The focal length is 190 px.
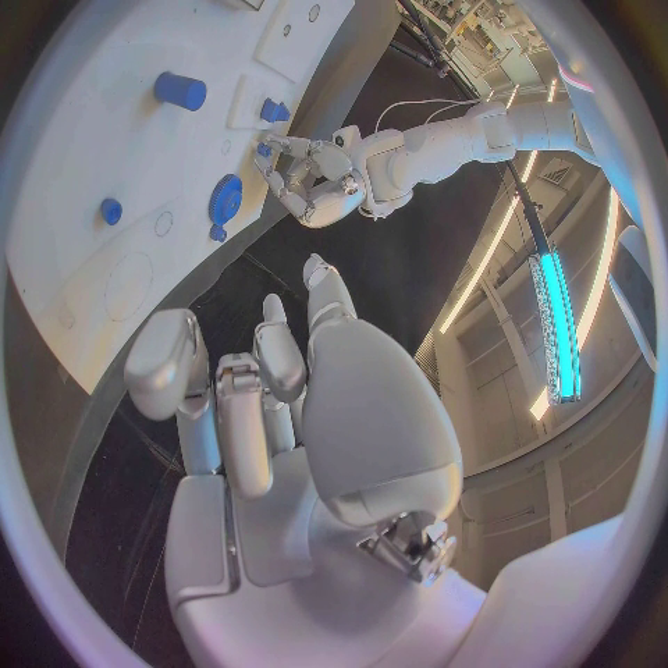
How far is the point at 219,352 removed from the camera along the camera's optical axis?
697 millimetres

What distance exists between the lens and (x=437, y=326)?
2169 millimetres

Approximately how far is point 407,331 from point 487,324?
6.320 feet

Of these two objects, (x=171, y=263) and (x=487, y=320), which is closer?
(x=171, y=263)

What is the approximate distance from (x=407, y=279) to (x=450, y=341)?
69.51 inches

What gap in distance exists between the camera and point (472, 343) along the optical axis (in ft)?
7.51

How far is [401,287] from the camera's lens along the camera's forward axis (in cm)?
102.1

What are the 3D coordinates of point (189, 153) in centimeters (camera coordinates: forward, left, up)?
(12.1, 13.2, 13.8)

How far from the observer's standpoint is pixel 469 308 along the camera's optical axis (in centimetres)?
241.9

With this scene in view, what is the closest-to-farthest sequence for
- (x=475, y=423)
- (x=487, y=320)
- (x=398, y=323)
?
(x=398, y=323) < (x=475, y=423) < (x=487, y=320)

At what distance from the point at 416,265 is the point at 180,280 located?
1.05 meters

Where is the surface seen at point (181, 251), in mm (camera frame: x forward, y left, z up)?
(191, 186, 84)

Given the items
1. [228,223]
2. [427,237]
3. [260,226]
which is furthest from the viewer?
[427,237]

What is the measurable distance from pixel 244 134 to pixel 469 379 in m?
2.88

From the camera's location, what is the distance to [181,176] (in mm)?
128

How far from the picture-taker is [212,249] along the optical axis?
0.875 feet

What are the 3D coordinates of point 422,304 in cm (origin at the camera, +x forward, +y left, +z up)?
(106.3, -58.1, 14.2)

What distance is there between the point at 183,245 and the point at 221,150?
0.344 feet

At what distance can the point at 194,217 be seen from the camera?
7.19 inches

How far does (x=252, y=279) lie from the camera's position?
87.8 centimetres

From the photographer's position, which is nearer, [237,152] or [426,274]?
[237,152]

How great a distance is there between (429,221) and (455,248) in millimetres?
220

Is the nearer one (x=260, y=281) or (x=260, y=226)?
(x=260, y=226)
